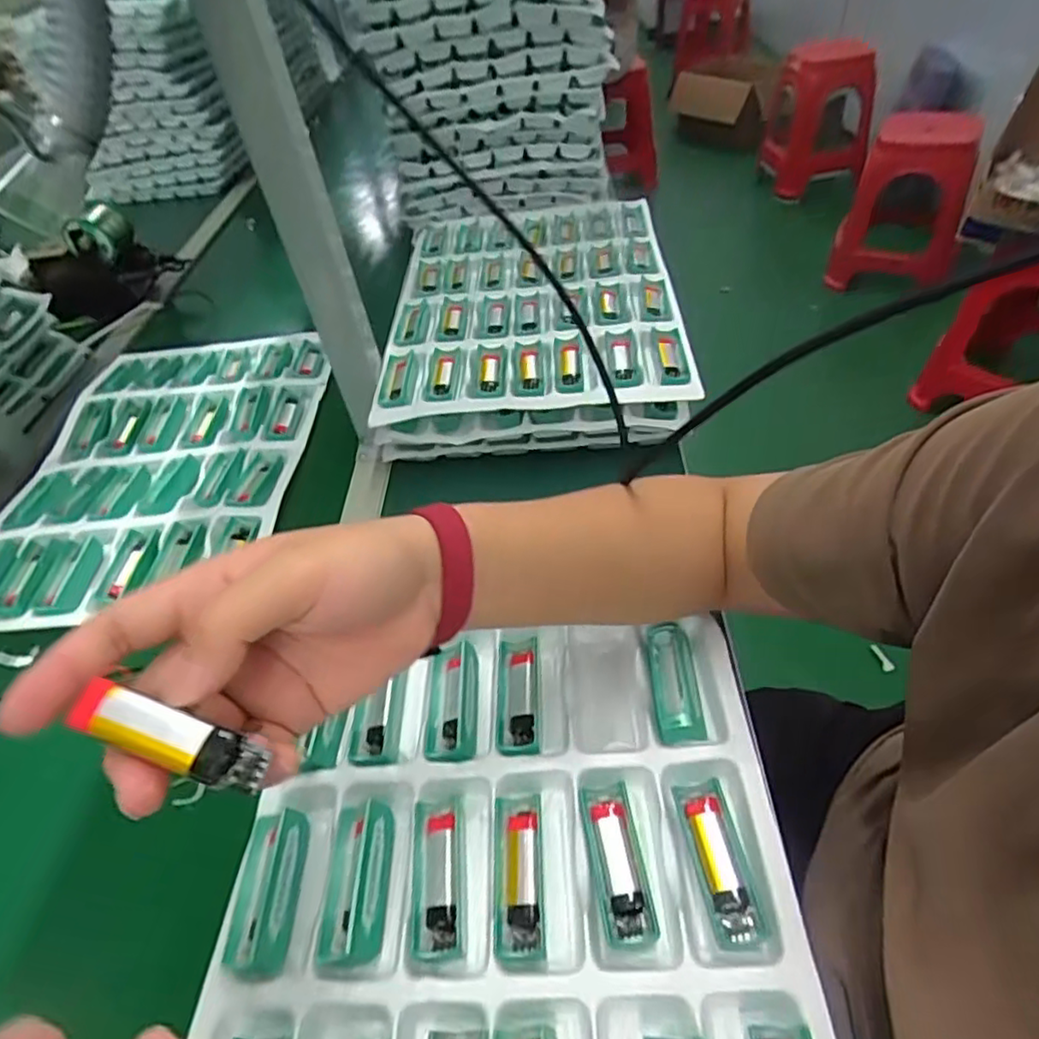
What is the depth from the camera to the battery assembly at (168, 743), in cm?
21.2
